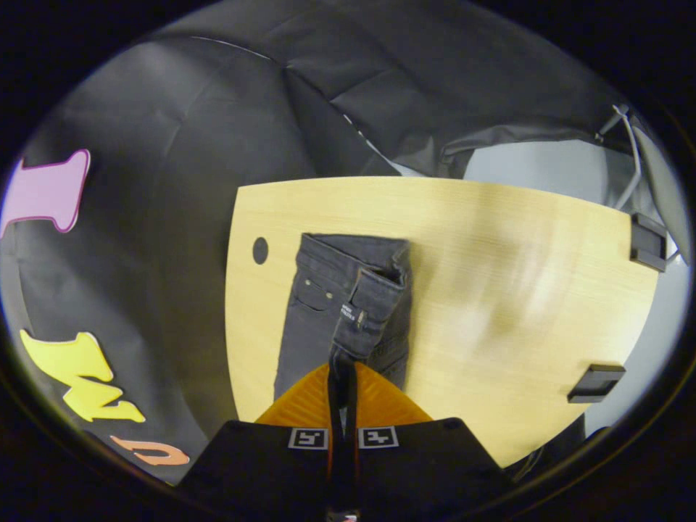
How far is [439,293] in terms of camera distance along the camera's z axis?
240 mm

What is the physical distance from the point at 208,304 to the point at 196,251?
12.4 centimetres

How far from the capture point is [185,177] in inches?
11.25

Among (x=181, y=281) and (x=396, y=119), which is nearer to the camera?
(x=181, y=281)

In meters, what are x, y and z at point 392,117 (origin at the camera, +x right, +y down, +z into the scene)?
(0.123, -0.438, 0.505)

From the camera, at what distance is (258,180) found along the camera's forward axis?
0.404 m

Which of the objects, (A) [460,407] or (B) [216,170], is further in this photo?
(B) [216,170]

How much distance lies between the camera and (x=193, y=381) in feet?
1.180

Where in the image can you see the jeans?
(346, 304)

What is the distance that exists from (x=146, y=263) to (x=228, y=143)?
0.881 ft

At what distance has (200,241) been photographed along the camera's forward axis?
34.9 centimetres

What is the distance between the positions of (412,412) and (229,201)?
43.4 cm

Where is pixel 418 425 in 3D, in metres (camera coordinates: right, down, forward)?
(0.028, 0.070, 0.064)

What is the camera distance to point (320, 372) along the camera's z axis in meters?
0.127

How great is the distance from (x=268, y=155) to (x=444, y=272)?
0.388 meters

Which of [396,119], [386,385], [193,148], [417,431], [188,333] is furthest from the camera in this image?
[396,119]

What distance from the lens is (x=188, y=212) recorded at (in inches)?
12.32

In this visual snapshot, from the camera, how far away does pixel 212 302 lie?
396 mm
